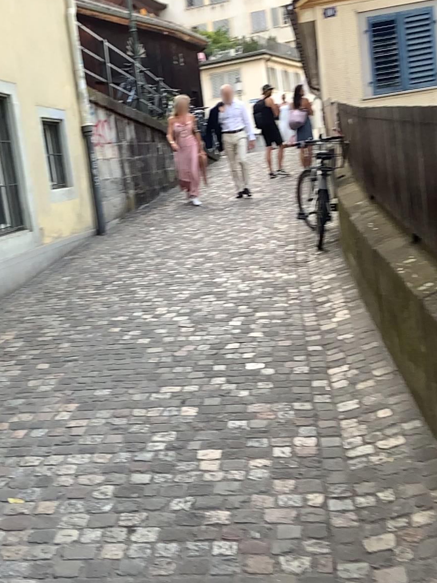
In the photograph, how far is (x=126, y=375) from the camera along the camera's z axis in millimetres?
4473

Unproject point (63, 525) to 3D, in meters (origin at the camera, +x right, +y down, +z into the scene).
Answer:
(-0.56, 0.85, 2.89)

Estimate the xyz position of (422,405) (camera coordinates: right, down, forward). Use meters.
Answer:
(0.82, 0.46, 3.25)

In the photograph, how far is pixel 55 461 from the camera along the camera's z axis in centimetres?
343

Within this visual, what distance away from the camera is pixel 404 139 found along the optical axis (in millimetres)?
3650

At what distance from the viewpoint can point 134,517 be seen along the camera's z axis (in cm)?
290

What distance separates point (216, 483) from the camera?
311cm

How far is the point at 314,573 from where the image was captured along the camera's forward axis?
2472 mm

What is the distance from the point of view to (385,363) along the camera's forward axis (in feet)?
13.5

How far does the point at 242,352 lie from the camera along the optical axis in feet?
15.3

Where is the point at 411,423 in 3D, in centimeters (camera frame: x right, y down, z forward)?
(79, 54, 332)

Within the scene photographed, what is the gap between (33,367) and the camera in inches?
188
